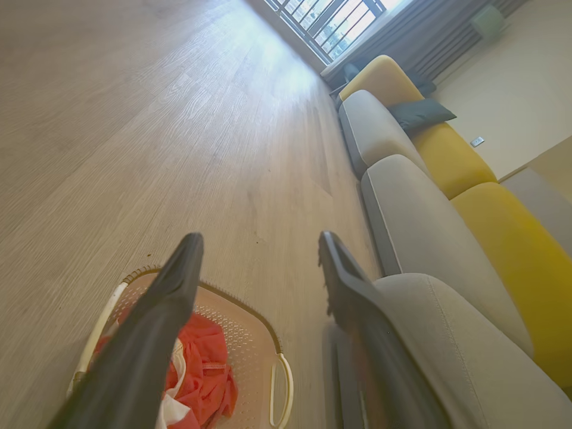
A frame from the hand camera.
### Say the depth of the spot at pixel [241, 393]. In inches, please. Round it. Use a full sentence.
The spot at pixel [241, 393] appears at a camera distance of 20 inches.

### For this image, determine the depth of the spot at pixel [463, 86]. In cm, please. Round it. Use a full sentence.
In camera coordinates, the spot at pixel [463, 86] has a depth of 306 centimeters.

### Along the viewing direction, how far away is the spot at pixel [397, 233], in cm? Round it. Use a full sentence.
The spot at pixel [397, 233] appears at a camera distance of 141 centimeters.

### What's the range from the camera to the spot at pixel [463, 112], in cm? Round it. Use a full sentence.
Relative to the camera, the spot at pixel [463, 112] sits at a depth of 286 centimeters.

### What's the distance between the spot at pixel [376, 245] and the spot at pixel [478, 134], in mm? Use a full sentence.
The direct distance between the spot at pixel [376, 245] and the spot at pixel [478, 134] works out to 1799 millimeters.

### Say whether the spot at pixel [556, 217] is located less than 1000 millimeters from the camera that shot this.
no

